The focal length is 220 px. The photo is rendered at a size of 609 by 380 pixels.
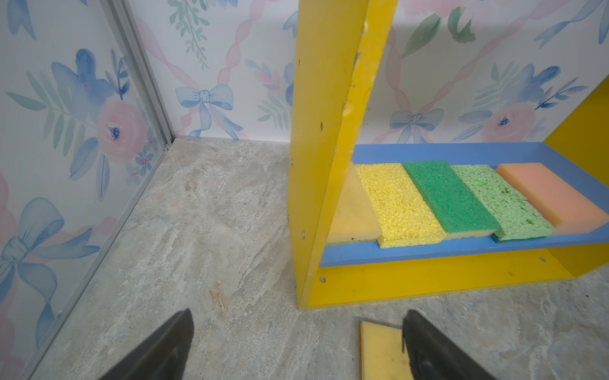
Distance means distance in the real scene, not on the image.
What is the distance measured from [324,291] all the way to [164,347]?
0.298 metres

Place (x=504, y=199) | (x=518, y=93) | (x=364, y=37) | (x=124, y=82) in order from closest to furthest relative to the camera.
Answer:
1. (x=364, y=37)
2. (x=504, y=199)
3. (x=124, y=82)
4. (x=518, y=93)

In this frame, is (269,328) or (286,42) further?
(286,42)

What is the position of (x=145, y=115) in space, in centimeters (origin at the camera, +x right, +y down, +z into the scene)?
(-39.5, -17.2, 53.3)

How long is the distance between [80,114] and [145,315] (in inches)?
13.18

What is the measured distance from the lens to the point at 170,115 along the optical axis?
583mm

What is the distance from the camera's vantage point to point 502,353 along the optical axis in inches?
12.59

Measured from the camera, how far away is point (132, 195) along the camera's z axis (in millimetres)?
494

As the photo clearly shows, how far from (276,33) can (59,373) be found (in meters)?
0.623

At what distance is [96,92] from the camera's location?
15.54 inches

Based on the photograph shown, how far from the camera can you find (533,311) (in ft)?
1.205

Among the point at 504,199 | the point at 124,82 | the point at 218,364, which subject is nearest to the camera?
the point at 218,364

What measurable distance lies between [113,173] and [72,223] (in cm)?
12.2

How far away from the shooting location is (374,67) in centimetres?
10.4

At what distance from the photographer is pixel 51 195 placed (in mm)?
317

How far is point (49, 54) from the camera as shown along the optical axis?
31.5 centimetres

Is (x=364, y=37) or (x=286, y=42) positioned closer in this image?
(x=364, y=37)

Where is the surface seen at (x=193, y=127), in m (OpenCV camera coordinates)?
(-0.315, -0.163, 0.611)

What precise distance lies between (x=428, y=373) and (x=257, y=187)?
0.447 metres

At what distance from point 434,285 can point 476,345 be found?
8.5cm

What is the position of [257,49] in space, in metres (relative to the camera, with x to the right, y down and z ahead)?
(-0.107, -0.294, 0.497)

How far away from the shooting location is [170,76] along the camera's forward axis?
523 mm

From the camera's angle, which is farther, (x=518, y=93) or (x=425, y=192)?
(x=518, y=93)
